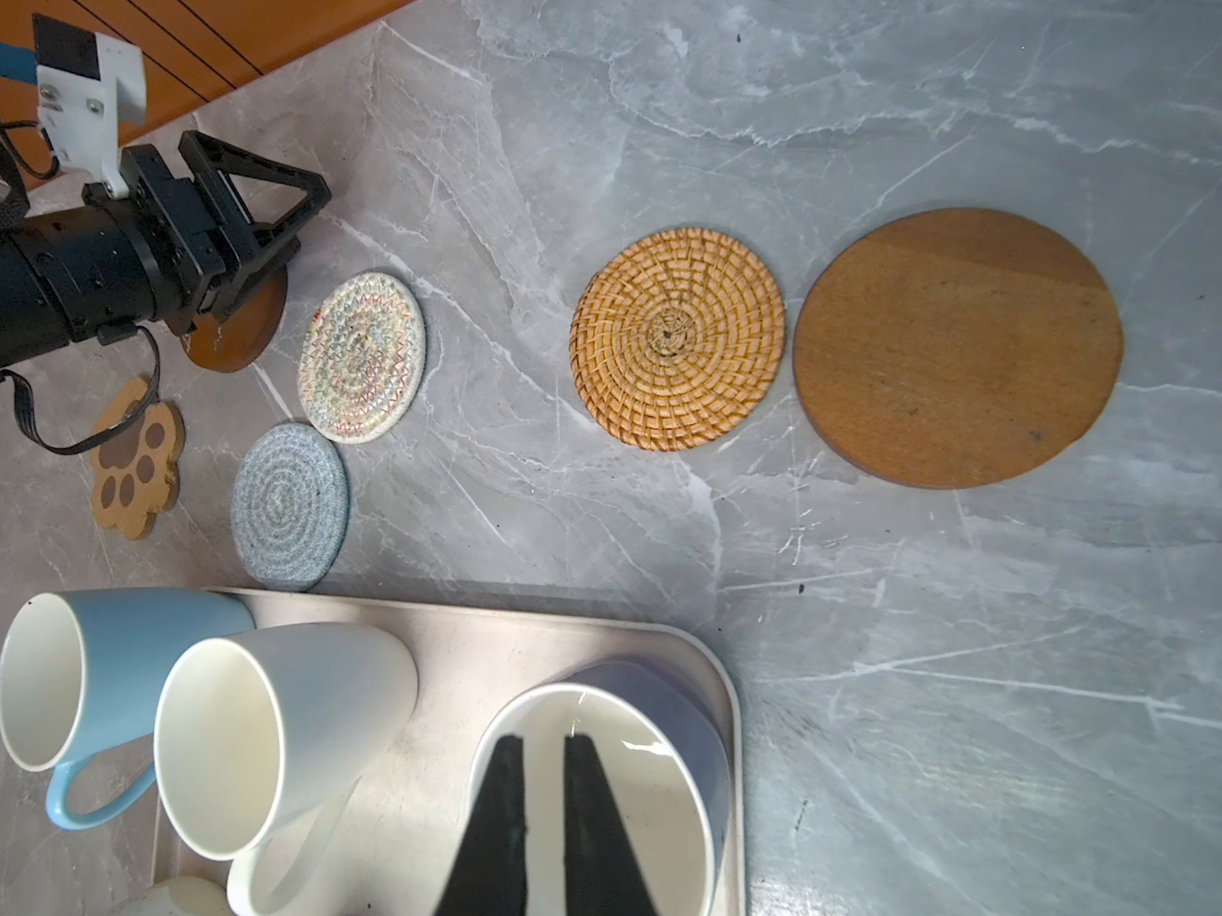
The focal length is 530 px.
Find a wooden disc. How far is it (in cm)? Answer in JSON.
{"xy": [957, 353], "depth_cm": 21.4}
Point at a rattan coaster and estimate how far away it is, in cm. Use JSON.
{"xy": [678, 330], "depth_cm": 26.7}
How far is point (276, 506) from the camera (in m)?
0.361
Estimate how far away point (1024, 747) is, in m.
0.200
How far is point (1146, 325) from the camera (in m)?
0.200
